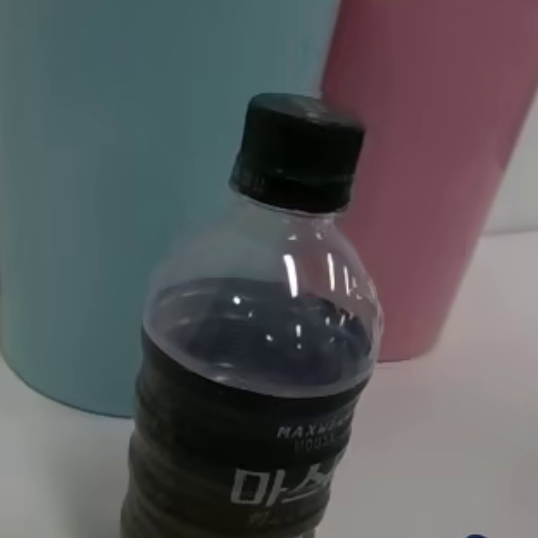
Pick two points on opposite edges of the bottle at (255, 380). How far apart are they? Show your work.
Real size ≈ 6.1 cm
Edge pixels: (144, 343), (352, 413)
Apparent size = √((352 - 144)² + (413 - 343)²) = 219 px
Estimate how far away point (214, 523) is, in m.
0.199
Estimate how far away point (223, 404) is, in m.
0.175
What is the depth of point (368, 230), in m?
0.380
